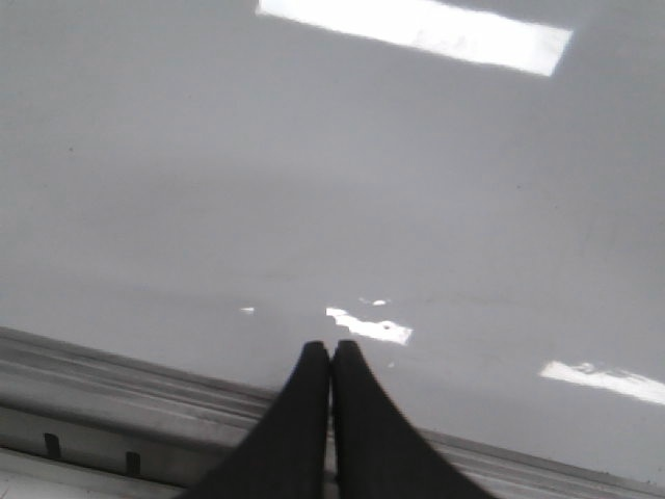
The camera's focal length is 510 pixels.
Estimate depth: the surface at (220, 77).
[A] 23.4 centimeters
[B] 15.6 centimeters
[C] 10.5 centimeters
[B]
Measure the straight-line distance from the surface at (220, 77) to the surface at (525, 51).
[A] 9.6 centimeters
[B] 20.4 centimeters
[A]
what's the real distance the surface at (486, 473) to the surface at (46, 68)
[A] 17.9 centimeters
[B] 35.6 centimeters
[A]
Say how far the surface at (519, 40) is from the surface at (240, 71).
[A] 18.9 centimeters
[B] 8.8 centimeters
[B]
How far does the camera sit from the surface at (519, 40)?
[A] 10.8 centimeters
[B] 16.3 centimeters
[B]
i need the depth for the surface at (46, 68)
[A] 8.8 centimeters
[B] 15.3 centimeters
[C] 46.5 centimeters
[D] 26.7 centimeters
[B]
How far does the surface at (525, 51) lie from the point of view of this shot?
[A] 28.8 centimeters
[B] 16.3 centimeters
[B]
